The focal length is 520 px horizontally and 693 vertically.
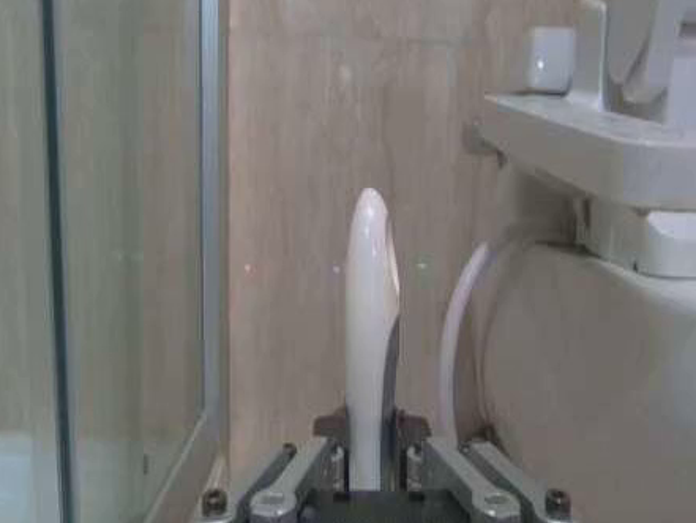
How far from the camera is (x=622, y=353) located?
0.366m

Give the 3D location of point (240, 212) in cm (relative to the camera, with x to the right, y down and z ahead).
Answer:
(-14.3, -4.8, 67.8)

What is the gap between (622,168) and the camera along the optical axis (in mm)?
253

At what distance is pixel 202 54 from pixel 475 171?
0.375 meters

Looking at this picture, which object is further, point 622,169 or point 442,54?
point 442,54

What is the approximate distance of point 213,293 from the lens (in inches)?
26.68

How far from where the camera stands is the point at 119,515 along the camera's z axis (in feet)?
1.628

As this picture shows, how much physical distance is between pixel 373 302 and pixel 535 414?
0.335 metres

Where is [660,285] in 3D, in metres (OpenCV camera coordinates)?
(0.214, 0.012, 0.350)

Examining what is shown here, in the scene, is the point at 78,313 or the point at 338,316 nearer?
the point at 78,313

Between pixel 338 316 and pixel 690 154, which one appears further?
pixel 338 316

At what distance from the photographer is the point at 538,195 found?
515mm

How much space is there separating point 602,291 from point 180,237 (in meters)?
0.476

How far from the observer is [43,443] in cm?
38.6

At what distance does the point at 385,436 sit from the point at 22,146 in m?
0.292

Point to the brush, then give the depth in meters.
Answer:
(368,329), 0.201 meters

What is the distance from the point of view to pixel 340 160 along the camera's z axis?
0.678 m

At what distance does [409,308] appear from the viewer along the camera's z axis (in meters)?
0.695
